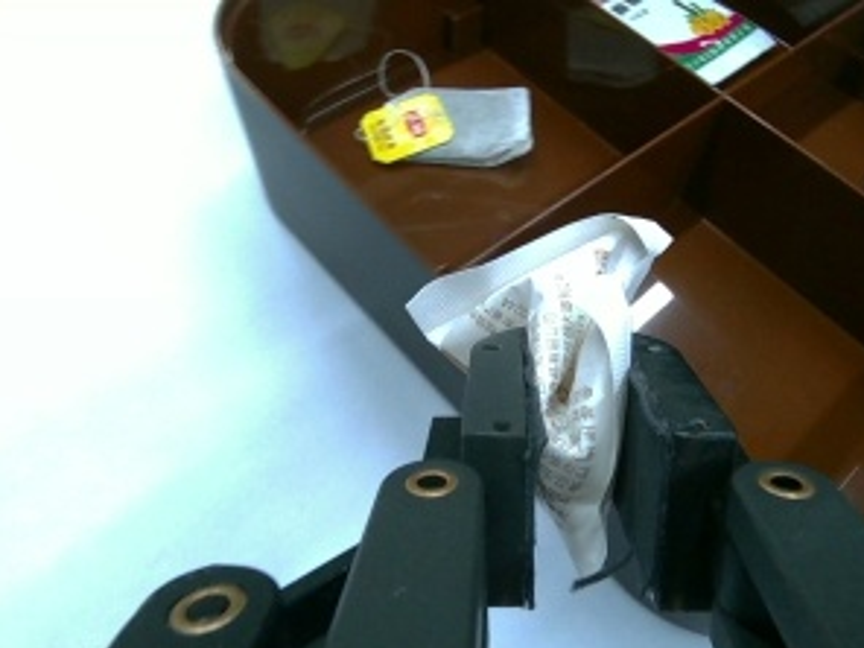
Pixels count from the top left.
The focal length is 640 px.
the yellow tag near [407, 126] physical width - 3cm
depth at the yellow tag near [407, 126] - 24cm
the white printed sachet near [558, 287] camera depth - 11cm
